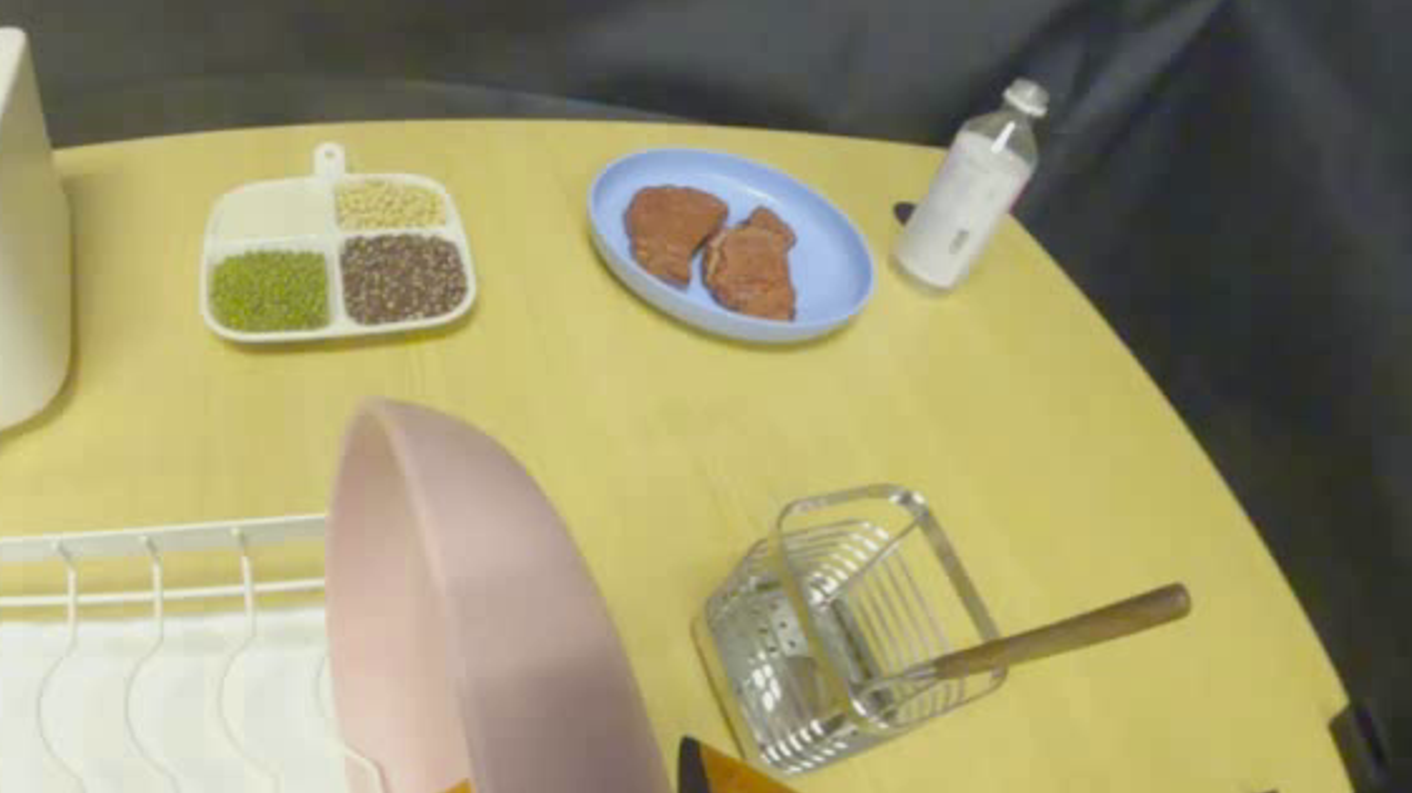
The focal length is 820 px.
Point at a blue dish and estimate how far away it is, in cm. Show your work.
Pixel: (824, 260)
Edge pixels: (590, 204), (872, 289)
Span in pixels = √((872 − 590)² + (289 − 204)²) = 295 px
True span ≈ 20.7 cm
Distance from the camera = focal length × true span ÷ span in pixels = 820 × 20.7 ÷ 295 = 57.5 cm
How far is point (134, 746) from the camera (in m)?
0.254
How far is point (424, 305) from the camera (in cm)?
44.0
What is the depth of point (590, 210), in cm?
52.0
